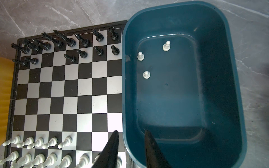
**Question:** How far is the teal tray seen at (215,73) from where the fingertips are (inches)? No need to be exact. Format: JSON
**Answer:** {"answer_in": 7}

